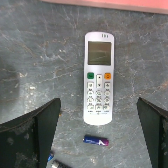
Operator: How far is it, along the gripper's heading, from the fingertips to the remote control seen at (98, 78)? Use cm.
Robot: about 6.0 centimetres
